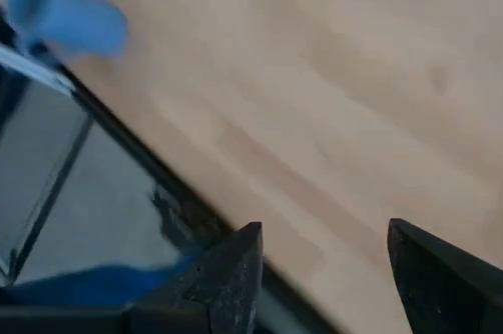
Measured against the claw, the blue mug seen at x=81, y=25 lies left.
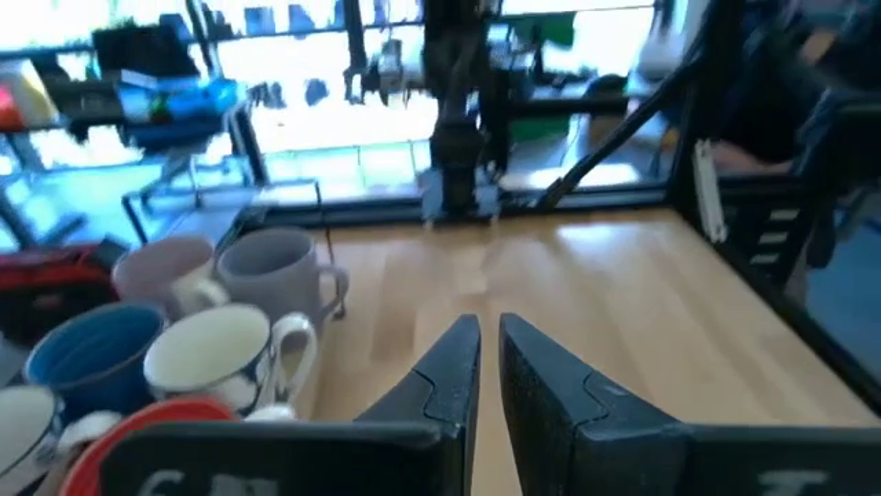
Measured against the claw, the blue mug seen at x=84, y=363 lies left.
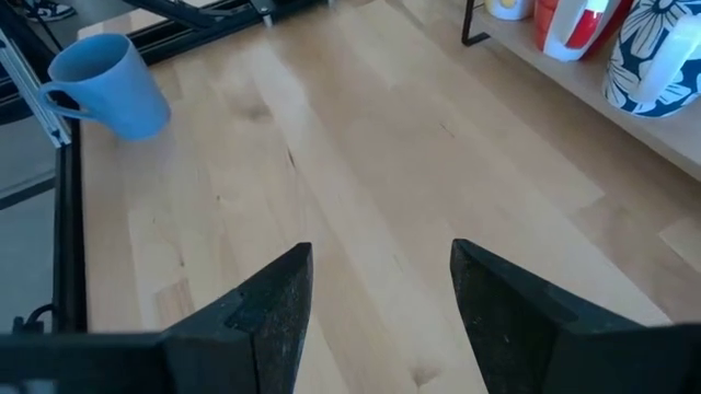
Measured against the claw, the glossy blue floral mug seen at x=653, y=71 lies right.
